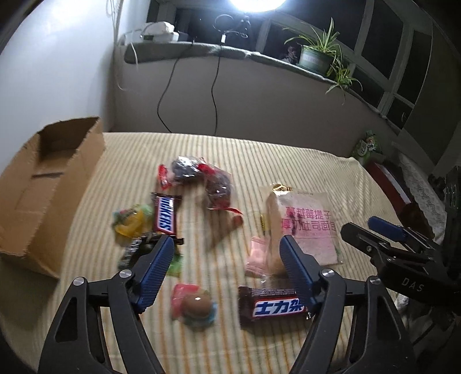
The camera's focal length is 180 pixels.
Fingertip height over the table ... 59 millimeters.
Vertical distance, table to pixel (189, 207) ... 0 millimeters.
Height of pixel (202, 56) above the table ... 143 millimeters.
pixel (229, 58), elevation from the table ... 149 millimeters.
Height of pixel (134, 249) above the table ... 17 millimeters.
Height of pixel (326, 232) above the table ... 34 millimeters.
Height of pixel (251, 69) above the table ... 126 millimeters.
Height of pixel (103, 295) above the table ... 94 millimeters.
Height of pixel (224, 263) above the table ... 0 millimeters.
